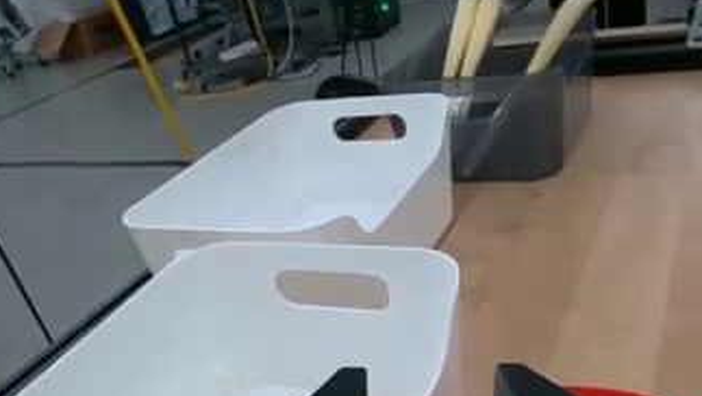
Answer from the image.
**Question:** Is the point at (327,46) or the point at (253,103) the nearer one?
[A] the point at (327,46) [B] the point at (253,103)
**Answer:** B

**Question:** How far is the point at (253,103) to the point at (307,70)?
[A] 0.32 metres [B] 0.45 metres [C] 0.64 metres [D] 0.91 metres
**Answer:** C

**Question:** Estimate the true distance between the point at (20,340) and the point at (327,46).
[A] 5.72 metres [B] 10.11 metres [C] 3.24 metres
**Answer:** C

